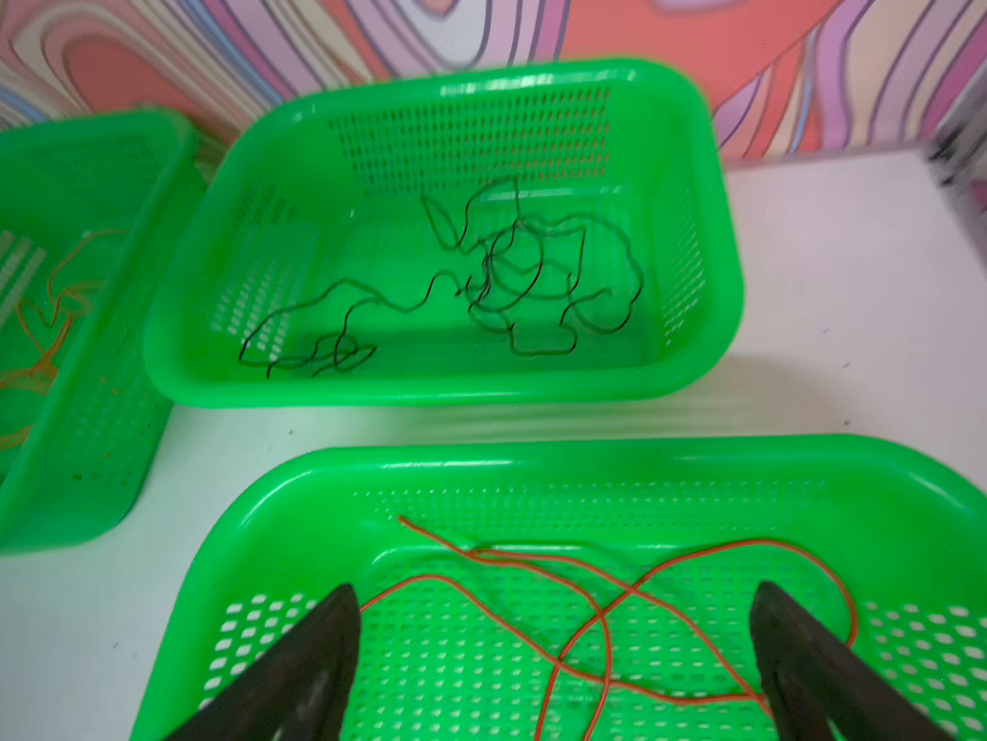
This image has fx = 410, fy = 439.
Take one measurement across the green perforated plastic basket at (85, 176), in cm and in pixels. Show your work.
Physical size ≈ 35.1 cm
Opposite edges: (92, 117), (92, 536)
Apparent size = 536 - 117 = 419 px
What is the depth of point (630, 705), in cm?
23.1
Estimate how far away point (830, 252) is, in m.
0.341
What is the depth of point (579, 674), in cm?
23.4
